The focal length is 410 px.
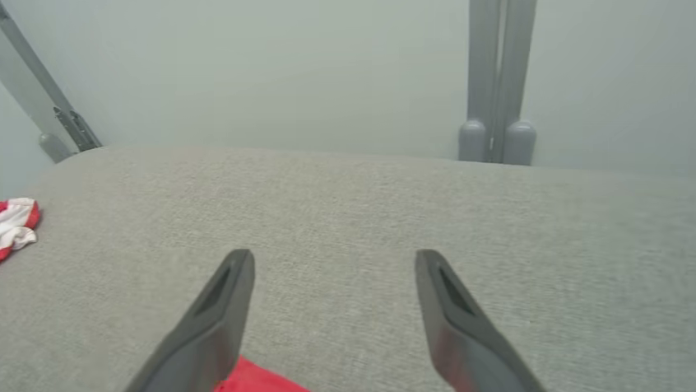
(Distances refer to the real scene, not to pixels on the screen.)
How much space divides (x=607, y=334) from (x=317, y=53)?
21.72 inches

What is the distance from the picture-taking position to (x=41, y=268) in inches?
13.74

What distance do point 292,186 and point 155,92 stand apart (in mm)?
622

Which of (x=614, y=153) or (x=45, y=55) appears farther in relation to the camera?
(x=45, y=55)

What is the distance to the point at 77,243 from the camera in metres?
0.37

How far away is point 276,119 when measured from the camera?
771 mm

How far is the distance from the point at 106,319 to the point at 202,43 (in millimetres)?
565

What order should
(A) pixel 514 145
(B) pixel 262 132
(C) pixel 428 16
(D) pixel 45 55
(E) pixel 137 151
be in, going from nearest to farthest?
1. (E) pixel 137 151
2. (C) pixel 428 16
3. (A) pixel 514 145
4. (B) pixel 262 132
5. (D) pixel 45 55

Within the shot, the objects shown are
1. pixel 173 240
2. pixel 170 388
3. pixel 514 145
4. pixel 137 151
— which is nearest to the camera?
pixel 170 388

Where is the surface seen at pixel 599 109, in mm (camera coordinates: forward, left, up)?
(559, -327, 112)

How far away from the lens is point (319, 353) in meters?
0.24

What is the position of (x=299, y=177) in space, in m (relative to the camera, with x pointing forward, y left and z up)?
(0.390, 0.047, 0.018)

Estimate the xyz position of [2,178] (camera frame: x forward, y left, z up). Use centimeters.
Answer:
(81.7, 74.3, 4.1)

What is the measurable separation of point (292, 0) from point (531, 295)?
20.98 inches

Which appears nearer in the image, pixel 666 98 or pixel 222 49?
pixel 666 98

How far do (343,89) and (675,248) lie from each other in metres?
0.51

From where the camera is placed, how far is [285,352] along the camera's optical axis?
9.59 inches

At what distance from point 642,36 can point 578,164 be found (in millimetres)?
188

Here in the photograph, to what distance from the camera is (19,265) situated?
1.187 ft

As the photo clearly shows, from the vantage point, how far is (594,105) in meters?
0.56

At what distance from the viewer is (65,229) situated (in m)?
0.39

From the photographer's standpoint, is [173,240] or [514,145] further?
[514,145]

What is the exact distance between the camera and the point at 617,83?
1.742 ft
